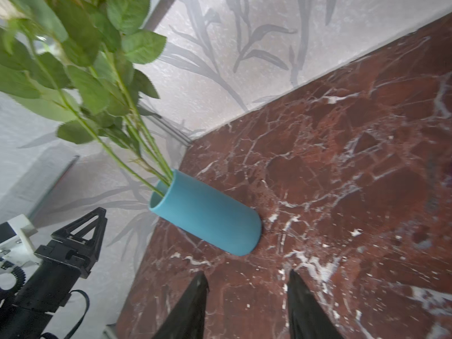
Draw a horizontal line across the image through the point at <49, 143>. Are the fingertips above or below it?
below
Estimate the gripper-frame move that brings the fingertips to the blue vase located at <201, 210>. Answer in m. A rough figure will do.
0.07 to the left / 0.11 down / 0.19 forward
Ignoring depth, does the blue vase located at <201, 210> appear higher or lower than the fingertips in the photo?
higher
